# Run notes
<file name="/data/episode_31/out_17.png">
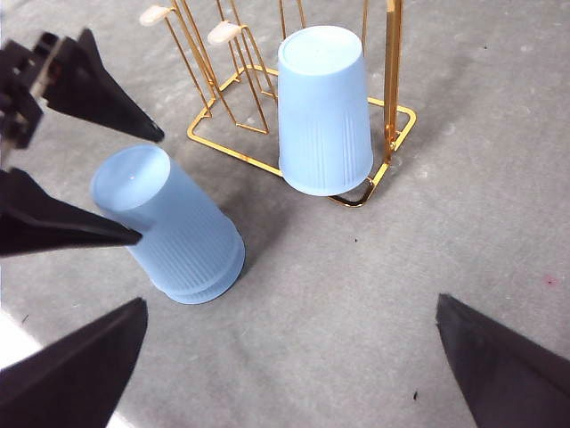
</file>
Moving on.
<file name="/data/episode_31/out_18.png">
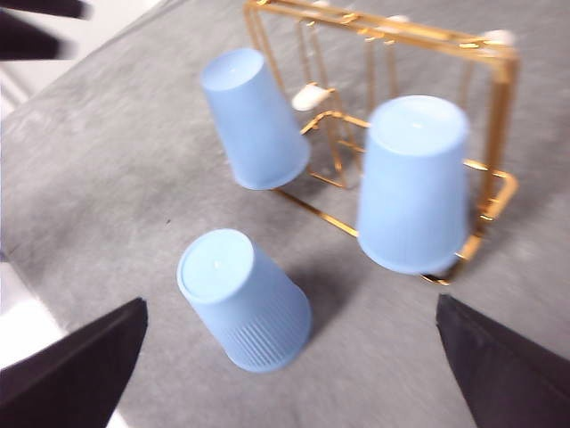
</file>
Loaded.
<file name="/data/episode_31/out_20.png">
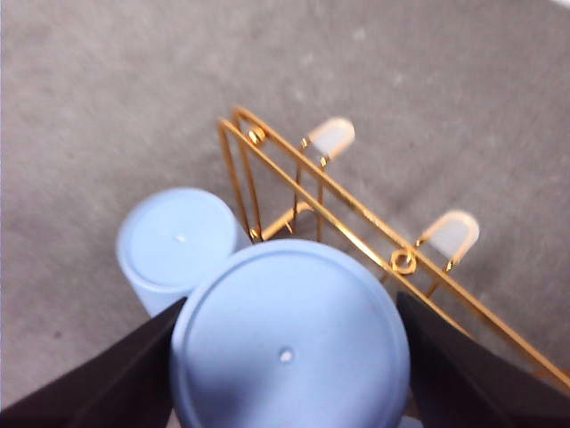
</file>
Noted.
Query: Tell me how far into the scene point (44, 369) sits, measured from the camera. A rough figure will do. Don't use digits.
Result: Thirty-one centimetres.
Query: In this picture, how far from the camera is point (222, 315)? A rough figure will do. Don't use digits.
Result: Ten centimetres.
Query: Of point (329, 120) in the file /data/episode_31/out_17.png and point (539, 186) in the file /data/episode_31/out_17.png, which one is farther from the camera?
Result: Point (539, 186) in the file /data/episode_31/out_17.png.
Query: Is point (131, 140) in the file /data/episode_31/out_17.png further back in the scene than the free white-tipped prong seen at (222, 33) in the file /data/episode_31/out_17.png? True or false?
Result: True.
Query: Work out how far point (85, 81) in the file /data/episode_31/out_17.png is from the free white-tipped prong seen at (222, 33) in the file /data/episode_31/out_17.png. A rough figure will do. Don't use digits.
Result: Ten centimetres.
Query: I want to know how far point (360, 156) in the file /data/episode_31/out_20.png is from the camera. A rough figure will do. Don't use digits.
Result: Thirty-eight centimetres.
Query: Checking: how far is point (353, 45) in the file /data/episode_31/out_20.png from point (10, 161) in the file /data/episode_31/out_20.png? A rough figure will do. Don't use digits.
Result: Thirty-eight centimetres.
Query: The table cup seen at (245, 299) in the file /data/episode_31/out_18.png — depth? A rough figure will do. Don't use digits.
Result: Twenty-six centimetres.
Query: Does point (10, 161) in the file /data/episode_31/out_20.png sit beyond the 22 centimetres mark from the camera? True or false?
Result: True.
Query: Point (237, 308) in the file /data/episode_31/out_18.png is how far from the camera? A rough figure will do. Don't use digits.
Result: Twenty-six centimetres.
